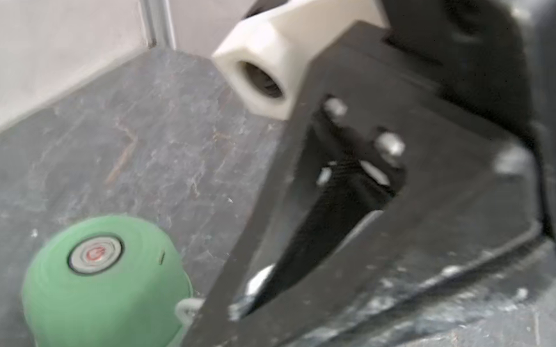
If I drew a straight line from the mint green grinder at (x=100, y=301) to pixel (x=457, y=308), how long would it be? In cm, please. 21.6
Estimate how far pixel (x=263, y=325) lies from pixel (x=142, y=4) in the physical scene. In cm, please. 75.8
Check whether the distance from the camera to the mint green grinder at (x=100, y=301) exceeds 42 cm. No
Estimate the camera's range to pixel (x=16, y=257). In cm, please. 42.1
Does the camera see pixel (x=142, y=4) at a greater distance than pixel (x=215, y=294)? Yes
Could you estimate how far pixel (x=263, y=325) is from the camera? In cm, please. 8.7
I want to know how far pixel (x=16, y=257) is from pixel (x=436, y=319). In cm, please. 42.6
